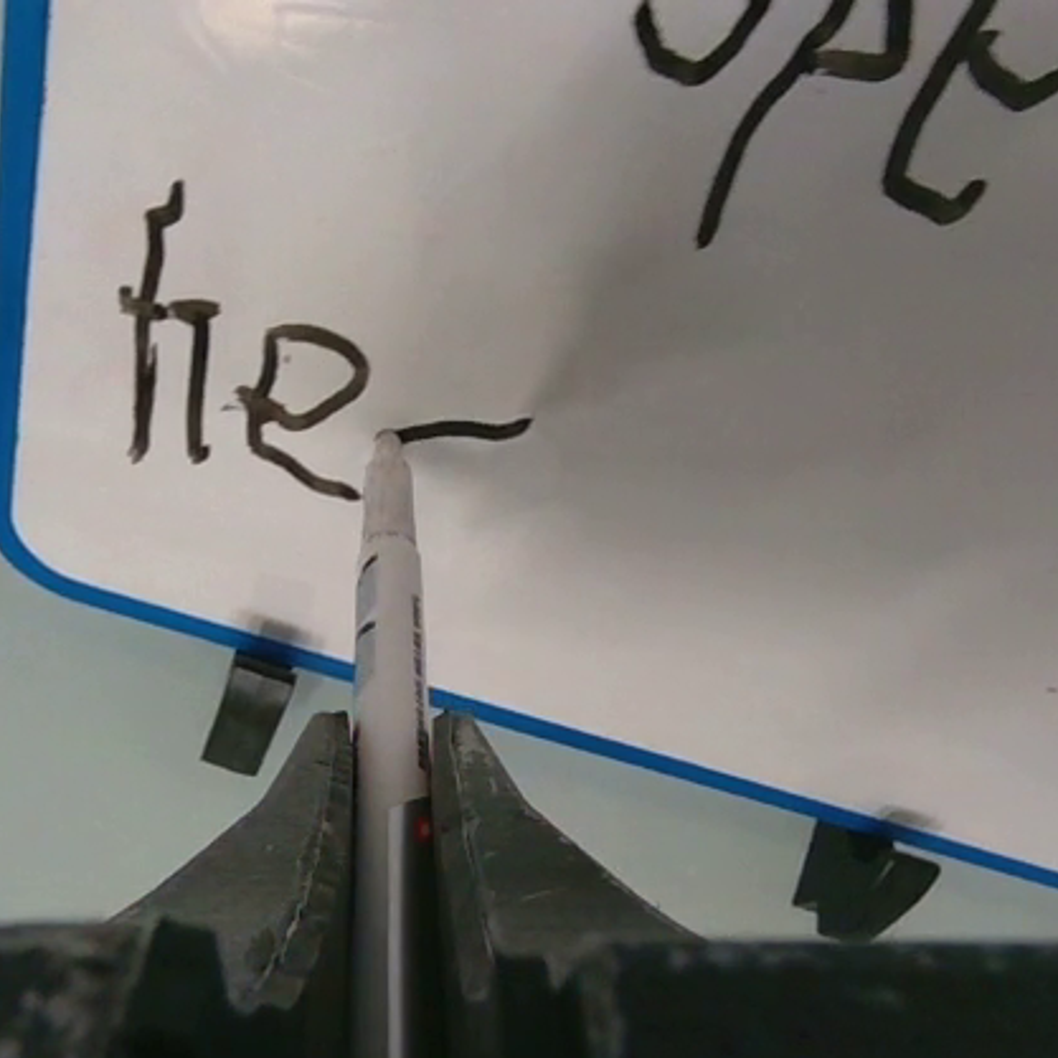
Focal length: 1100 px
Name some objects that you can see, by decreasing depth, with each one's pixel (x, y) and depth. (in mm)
1. black plastic clip: [856, 884], 252 mm
2. black plastic clip: [254, 698], 231 mm

